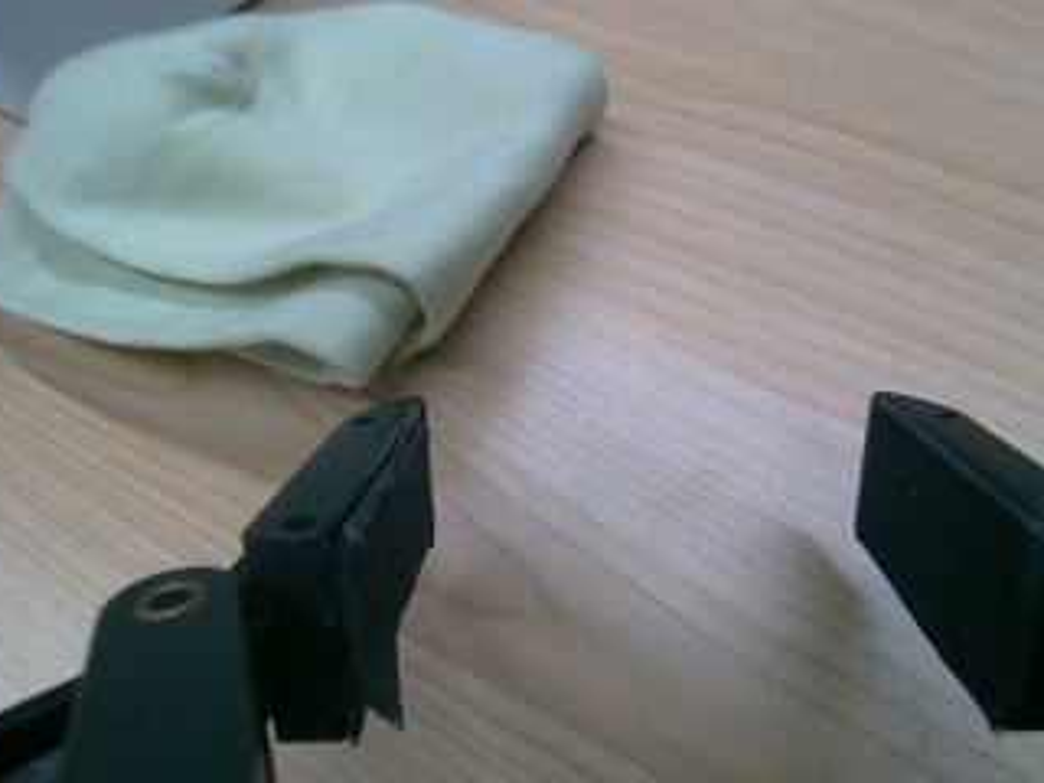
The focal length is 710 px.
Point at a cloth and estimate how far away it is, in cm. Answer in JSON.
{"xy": [275, 181], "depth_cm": 13.2}
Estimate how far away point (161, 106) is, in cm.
12.6
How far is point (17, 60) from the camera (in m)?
0.15
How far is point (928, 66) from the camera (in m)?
0.18
